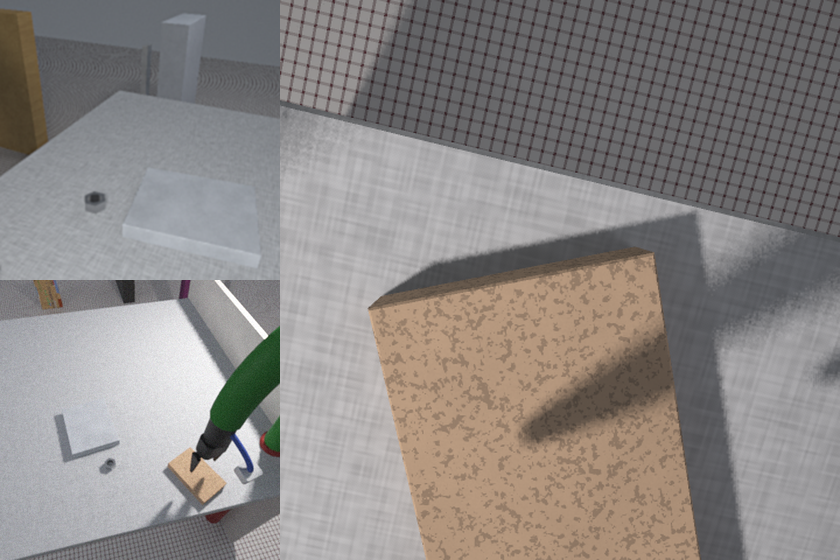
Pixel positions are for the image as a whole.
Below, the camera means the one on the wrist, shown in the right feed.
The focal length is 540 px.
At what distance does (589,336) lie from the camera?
17.8 cm

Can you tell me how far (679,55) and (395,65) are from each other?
51.4 centimetres

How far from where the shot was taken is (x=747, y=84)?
1.04 metres

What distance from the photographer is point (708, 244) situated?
0.20 meters

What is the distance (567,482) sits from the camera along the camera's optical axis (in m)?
0.18

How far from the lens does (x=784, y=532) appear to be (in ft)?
0.74

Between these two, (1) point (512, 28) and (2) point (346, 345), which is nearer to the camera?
(2) point (346, 345)

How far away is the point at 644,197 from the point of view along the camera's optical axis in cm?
19.9

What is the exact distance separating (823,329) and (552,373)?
10.6 centimetres

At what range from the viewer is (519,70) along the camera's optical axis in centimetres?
98.3

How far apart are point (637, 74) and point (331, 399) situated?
0.95 metres

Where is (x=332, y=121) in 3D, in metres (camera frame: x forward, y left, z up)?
(0.180, 0.078, 0.055)

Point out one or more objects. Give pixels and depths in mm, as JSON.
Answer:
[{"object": "box", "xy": [540, 413], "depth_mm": 180}]

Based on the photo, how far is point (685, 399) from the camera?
0.695ft

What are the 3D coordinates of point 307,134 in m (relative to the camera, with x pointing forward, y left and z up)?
(0.179, 0.087, 0.050)

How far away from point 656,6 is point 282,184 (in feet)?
3.20
